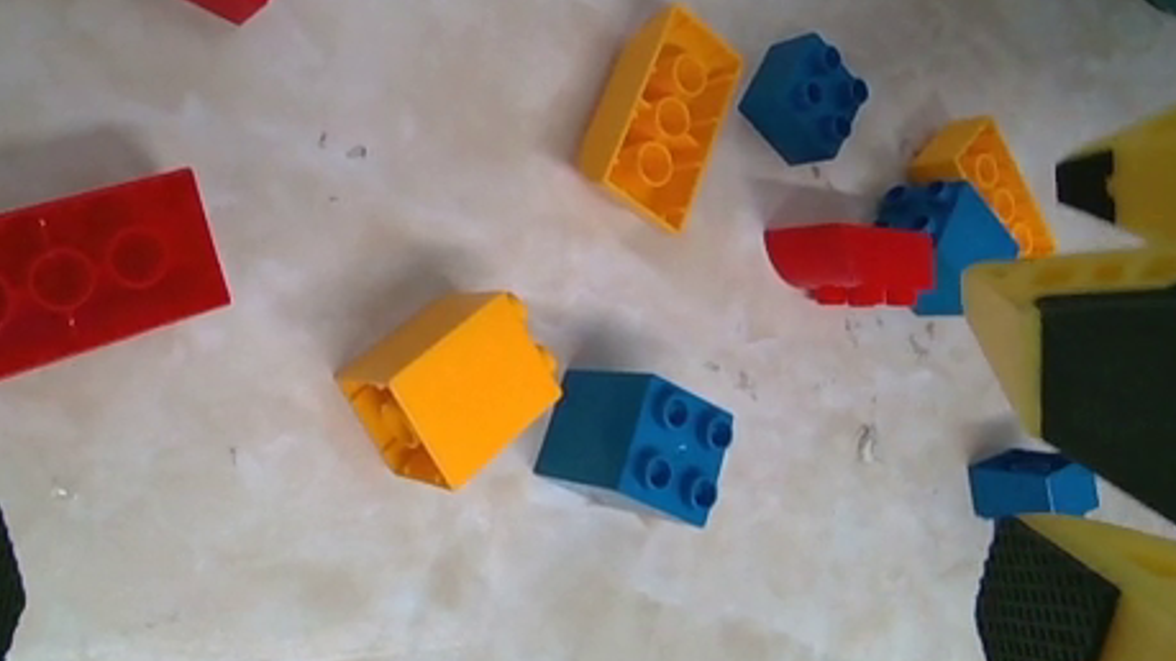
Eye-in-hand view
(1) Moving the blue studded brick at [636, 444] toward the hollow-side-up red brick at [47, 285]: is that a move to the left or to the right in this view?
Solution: left
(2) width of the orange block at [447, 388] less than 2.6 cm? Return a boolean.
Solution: false
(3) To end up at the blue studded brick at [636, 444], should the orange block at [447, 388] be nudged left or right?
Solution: right
